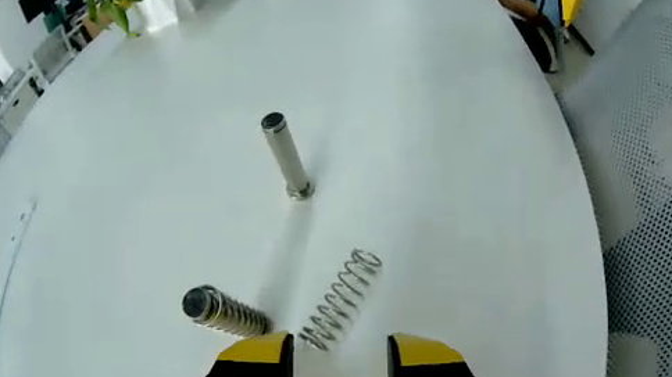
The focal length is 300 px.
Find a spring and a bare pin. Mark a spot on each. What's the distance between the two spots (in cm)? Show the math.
Spring: pixel (339, 300), depth ≈ 14.0 cm
Bare pin: pixel (286, 155), depth ≈ 14.1 cm
Difference across the image ≈ 7.5 cm
Depth difference = 14.1 − 14.0 = 0.1 cm
Distance = √(difference across the image² + depth difference²) = √(7.5² + 0.1²) = 7.5 cm
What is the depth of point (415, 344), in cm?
9.8
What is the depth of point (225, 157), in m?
0.199
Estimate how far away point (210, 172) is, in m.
0.194
